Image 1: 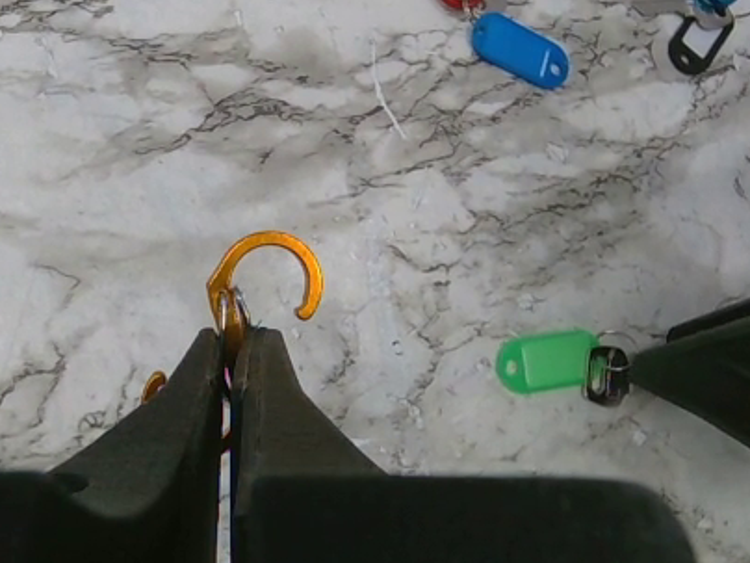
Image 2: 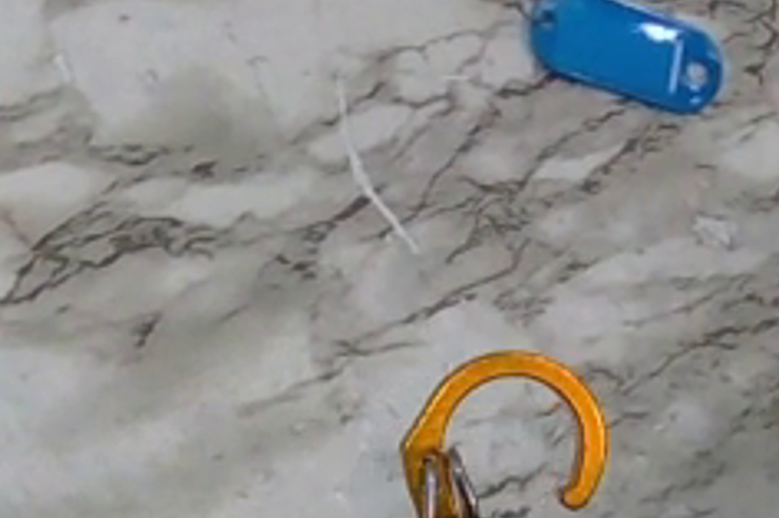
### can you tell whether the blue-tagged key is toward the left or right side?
Right.

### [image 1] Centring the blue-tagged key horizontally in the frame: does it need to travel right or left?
Left.

